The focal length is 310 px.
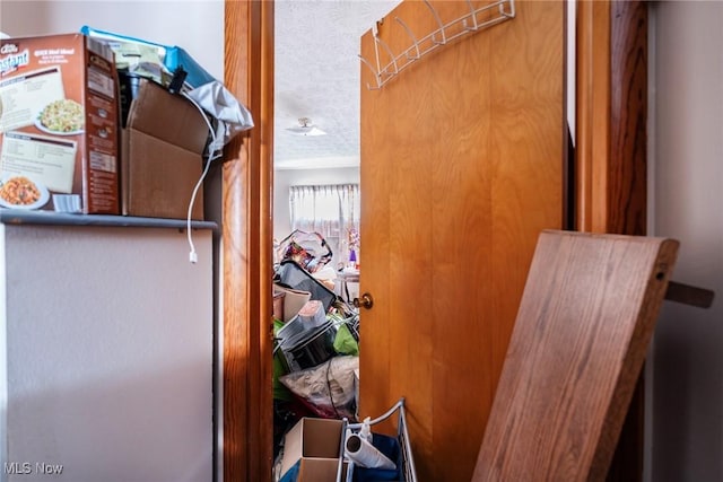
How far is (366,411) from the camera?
1.32 m

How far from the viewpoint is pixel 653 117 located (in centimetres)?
64

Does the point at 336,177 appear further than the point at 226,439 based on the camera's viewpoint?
Yes

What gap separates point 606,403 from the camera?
45 cm

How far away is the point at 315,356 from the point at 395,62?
5.44ft

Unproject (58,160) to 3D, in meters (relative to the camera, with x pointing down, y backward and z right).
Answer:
(-0.14, -0.54, -0.52)

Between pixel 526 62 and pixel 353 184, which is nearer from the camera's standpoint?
pixel 526 62

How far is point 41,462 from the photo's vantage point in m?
0.50

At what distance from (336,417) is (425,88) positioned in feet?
5.53

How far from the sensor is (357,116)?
3326 mm

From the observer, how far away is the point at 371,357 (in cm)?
128

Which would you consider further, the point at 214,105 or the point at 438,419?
the point at 438,419

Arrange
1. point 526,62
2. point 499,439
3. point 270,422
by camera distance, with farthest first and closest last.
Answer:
point 270,422 → point 526,62 → point 499,439

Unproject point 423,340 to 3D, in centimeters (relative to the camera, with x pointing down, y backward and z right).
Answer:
(33, -104, 20)

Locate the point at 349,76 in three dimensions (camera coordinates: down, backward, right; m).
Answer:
(-1.26, -2.39, -0.09)

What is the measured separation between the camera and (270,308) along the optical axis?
96 cm

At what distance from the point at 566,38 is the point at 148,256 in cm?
104

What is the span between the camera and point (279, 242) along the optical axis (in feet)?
17.5

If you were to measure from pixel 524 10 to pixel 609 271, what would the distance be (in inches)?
26.4

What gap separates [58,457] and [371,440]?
78 cm

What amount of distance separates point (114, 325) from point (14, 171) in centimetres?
31

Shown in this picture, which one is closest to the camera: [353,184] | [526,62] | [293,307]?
[526,62]

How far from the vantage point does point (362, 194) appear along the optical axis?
1.33m
